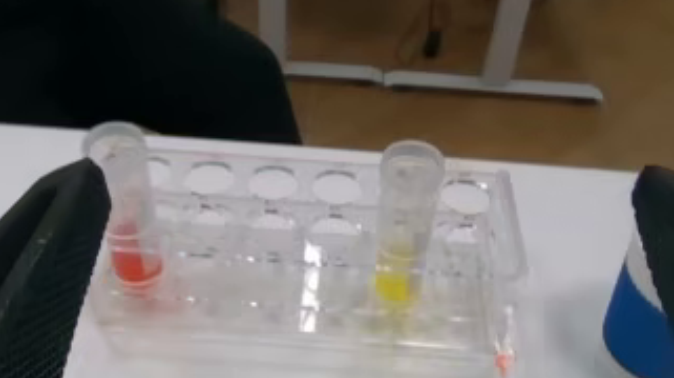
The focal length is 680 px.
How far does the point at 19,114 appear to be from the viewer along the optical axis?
78.1cm

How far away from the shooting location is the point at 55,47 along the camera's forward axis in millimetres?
860

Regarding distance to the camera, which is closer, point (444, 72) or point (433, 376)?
point (433, 376)

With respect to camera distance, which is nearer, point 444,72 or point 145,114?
point 145,114

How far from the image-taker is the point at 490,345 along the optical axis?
1.291 ft

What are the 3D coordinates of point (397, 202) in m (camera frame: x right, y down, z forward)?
(0.030, 0.007, 0.339)

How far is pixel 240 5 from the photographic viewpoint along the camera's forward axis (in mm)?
2177

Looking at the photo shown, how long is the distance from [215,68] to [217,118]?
0.071 meters

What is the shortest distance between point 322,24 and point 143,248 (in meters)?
1.821

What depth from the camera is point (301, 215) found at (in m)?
0.388

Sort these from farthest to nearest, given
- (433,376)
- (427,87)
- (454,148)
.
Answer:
(427,87) → (454,148) → (433,376)

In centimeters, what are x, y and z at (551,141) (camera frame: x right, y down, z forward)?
(53.3, -11.6, 171.9)

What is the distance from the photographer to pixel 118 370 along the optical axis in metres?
0.374

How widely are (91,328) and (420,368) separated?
0.193m

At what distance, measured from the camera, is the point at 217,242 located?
0.390 m

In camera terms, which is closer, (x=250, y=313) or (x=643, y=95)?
(x=250, y=313)

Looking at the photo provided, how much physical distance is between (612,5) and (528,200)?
2.022 metres

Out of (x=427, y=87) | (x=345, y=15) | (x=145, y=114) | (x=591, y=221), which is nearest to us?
(x=591, y=221)

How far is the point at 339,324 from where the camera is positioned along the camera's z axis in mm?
405

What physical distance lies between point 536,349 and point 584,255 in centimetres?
9.1

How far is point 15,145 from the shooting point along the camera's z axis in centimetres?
51.2

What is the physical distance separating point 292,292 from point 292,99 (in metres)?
1.428

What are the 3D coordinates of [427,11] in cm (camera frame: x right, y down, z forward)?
(28.4, -55.9, 218.6)
